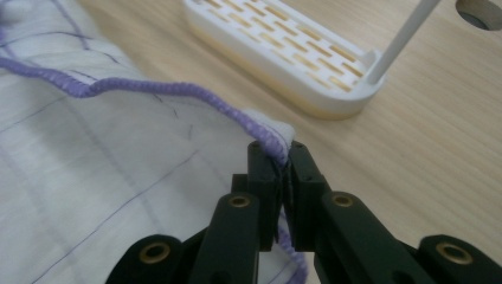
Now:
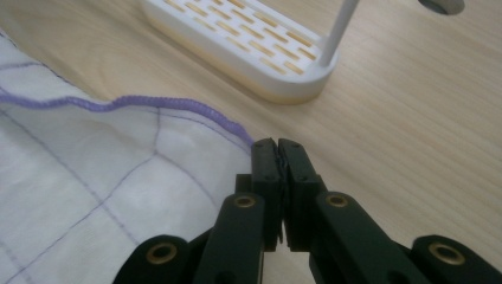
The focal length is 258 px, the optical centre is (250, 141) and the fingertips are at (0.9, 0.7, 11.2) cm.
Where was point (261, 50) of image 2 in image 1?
[305, 64]
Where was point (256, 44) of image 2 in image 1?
[300, 57]
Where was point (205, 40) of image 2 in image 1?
[249, 52]
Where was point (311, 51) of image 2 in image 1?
[356, 66]
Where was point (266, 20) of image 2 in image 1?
[310, 33]
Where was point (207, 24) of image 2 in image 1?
[251, 35]
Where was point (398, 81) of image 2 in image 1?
[442, 98]
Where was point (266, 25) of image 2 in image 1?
[310, 38]
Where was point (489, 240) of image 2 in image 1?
out of view
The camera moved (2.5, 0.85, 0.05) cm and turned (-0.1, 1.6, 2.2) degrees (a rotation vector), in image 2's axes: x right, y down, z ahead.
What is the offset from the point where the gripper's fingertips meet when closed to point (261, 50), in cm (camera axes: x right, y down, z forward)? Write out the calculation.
Match in image 1: (305, 64)
Lens distortion: small
Corrected for the turn = (305, 64) rotated by (0.1, -1.6, -2.2) degrees = (295, 62)
Shift in x = 295 − 261 = 34 px
Pixels from centre = 295 − 250 = 45 px
Depth = (focal length × move right − pixels from centre × move ahead) ÷ shift = (258 × 2.5 − 45 × 0.05) ÷ 34 = (645 − 2.25) ÷ 34 = 642.75 ÷ 34 = 18.9 cm
Right of the camera = (x − centre x) × depth ÷ focal length = (261 − 250) × 18.9 ÷ 258 = 0.8 cm
Down from the camera = (y − centre y) × depth ÷ focal length = (50 − 141) × 18.9 ÷ 258 = -6.7 cm
Offset = (right, down, depth) − fingertips = (0.8, -6.7, 18.9) − (0.9, 0.7, 11.2) = (-0.1, -7.4, 7.7) cm
If I closed now, would that point be between the fingertips? no
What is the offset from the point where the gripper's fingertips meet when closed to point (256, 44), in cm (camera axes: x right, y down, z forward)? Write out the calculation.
Match in image 1: (300, 57)
Lens distortion: small
Corrected for the turn = (300, 57) rotated by (0.1, -1.6, -2.2) degrees = (289, 55)
Shift in x = 289 − 256 = 33 px
Pixels from centre = 289 − 250 = 39 px
Depth = (focal length × move right − pixels from centre × move ahead) ÷ shift = (258 × 2.5 − 39 × 0.05) ÷ 33 = (645 − 1.95) ÷ 33 = 643.05 ÷ 33 = 19.5 cm
Right of the camera = (x − centre x) × depth ÷ focal length = (256 − 250) × 19.5 ÷ 258 = 0.5 cm
Down from the camera = (y − centre y) × depth ÷ focal length = (44 − 141) × 19.5 ÷ 258 = -7.3 cm
Offset = (right, down, depth) − fingertips = (0.5, -7.3, 19.5) − (0.9, 0.7, 11.2) = (-0.4, -8.0, 8.3) cm
If I closed now, would that point be between the fingertips? no
